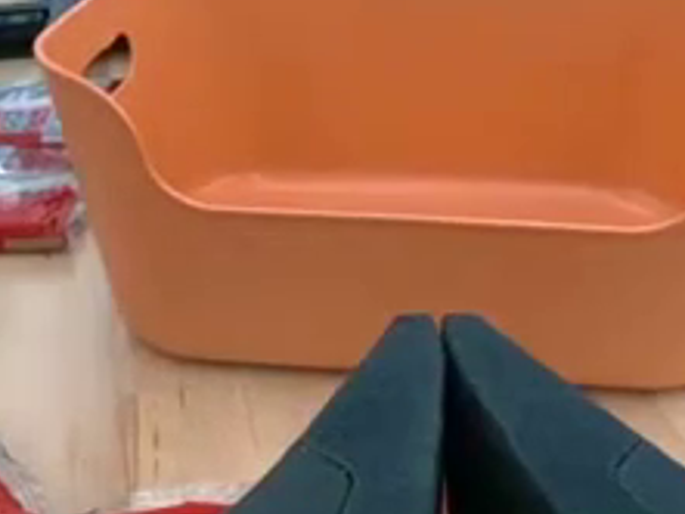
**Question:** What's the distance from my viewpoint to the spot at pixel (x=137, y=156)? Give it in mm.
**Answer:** 328 millimetres.

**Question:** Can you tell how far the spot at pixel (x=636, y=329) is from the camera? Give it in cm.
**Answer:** 34.5 centimetres.

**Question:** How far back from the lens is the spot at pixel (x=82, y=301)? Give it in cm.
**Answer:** 42.7 centimetres.

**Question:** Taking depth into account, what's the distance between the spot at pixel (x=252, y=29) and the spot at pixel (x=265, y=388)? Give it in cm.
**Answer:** 19.3 centimetres.

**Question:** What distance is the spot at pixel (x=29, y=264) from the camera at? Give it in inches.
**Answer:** 17.8 inches.

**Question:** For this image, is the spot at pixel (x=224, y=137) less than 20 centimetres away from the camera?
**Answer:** No.

